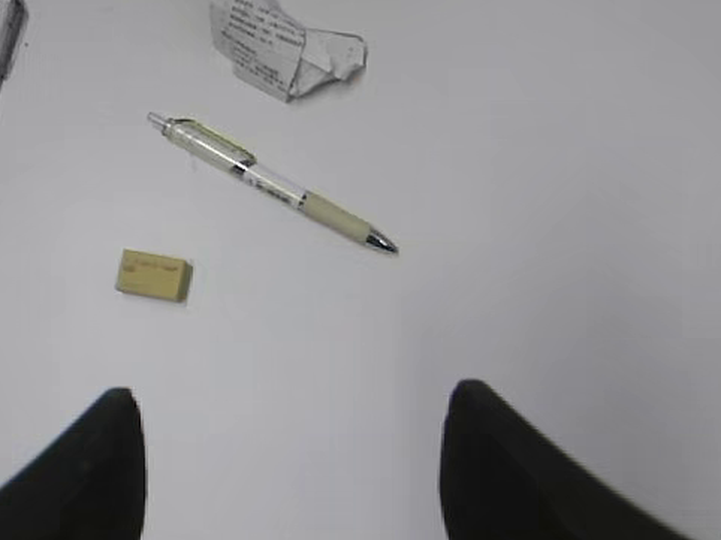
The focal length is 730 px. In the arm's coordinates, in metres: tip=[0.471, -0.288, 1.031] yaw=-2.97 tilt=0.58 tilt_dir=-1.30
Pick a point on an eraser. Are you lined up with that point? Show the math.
Eraser: at (147, 275)
Spot straight below the gripper: (316, 409)
Offset right in the picture ≈ -0.084 m
Offset up in the picture ≈ 0.066 m
Picture right, in the arm's axes = (cos(yaw), sin(yaw)) = (cos(-2.97), sin(-2.97)) = (-0.985, -0.171)
Picture up, in the arm's axes = (-sin(yaw), cos(yaw)) = (0.171, -0.985)
Move = offset right · picture right + offset up · picture up = -0.084 · (-0.985, -0.171) + 0.066 · (0.171, -0.985) = (0.094, -0.051) m
Goal = tip + move = (0.471, -0.288) + (0.094, -0.051) = (0.565, -0.339) m
Length of the move = √(0.094² + (-0.051)²) = 0.107 m
Lined up (within 0.02 m)? 0.107 ≥ 0.02, so no
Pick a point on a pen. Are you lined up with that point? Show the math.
Pen: at (204, 142)
Spot straight below the gripper: (316, 409)
Offset right in the picture ≈ -0.057 m
Offset up in the picture ≈ 0.136 m
Picture right, in the arm's axes = (cos(yaw), sin(yaw)) = (cos(-2.97), sin(-2.97)) = (-0.985, -0.171)
Picture up, in the arm's axes = (-sin(yaw), cos(yaw)) = (0.171, -0.985)
Move = offset right · picture right + offset up · picture up = -0.057 · (-0.985, -0.171) + 0.136 · (0.171, -0.985) = (0.079, -0.124) m
Goal = tip + move = (0.471, -0.288) + (0.079, -0.124) = (0.550, -0.412) m
Length of the move = √(0.079² + (-0.124)²) = 0.147 m
Lined up (within 0.02 m)? 0.147 ≥ 0.02, so no
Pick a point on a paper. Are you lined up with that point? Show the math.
Paper: at (284, 59)
Spot straight below the gripper: (316, 409)
Offset right in the picture ≈ -0.014 m
Offset up in the picture ≈ 0.174 m
Picture right, in the arm's axes = (cos(yaw), sin(yaw)) = (cos(-2.97), sin(-2.97)) = (-0.985, -0.171)
Picture up, in the arm's axes = (-sin(yaw), cos(yaw)) = (0.171, -0.985)
Move = offset right · picture right + offset up · picture up = -0.014 · (-0.985, -0.171) + 0.174 · (0.171, -0.985) = (0.044, -0.169) m
Goal = tip + move = (0.471, -0.288) + (0.044, -0.169) = (0.515, -0.457) m
Length of the move = √(0.044² + (-0.169)²) = 0.175 m
Lined up (within 0.02 m)? 0.175 ≥ 0.02, so no
